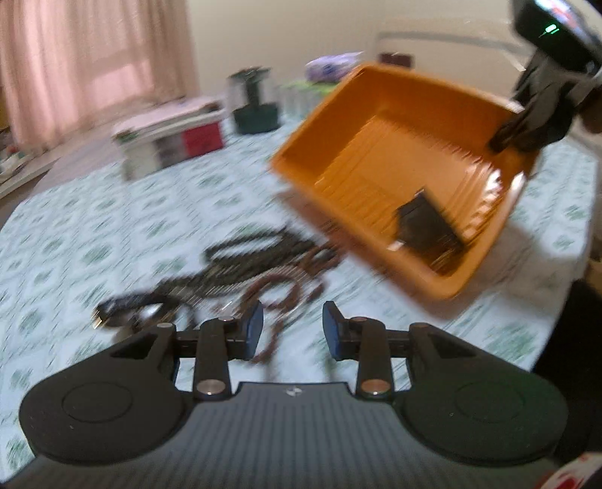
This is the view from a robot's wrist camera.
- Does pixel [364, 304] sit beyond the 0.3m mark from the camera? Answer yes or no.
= No
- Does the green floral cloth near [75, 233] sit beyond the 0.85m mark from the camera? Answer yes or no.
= No
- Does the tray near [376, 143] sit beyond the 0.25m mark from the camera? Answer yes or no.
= Yes
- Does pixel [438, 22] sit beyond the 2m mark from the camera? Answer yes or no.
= No
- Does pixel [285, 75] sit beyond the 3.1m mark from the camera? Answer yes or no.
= No
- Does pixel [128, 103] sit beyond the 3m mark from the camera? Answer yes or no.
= No
